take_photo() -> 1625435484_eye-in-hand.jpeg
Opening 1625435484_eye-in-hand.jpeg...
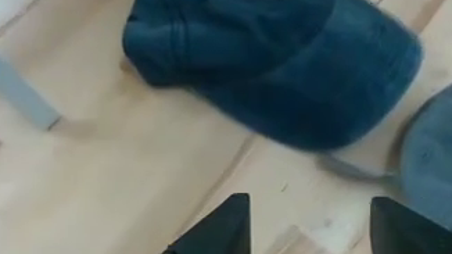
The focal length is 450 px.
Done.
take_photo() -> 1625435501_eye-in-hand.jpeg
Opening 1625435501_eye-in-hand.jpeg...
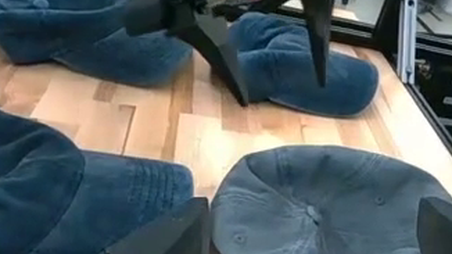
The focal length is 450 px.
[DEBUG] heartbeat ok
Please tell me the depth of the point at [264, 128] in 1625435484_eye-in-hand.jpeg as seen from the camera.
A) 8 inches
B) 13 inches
B
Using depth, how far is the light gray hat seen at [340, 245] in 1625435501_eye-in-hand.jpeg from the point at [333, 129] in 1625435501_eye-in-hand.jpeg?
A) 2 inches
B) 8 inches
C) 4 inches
B
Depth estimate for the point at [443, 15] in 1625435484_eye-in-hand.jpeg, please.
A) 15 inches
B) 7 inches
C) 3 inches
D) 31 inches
A
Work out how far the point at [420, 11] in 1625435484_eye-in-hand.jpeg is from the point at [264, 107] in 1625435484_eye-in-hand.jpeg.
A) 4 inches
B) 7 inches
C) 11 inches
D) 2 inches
B
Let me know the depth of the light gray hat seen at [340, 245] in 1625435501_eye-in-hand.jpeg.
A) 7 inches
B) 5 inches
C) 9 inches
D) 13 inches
D
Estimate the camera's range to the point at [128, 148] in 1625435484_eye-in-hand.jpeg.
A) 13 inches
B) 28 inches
A
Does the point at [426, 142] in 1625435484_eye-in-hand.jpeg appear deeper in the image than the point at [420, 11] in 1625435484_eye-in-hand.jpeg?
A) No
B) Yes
A
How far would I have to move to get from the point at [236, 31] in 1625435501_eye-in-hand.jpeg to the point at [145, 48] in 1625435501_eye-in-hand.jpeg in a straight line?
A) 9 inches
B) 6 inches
B
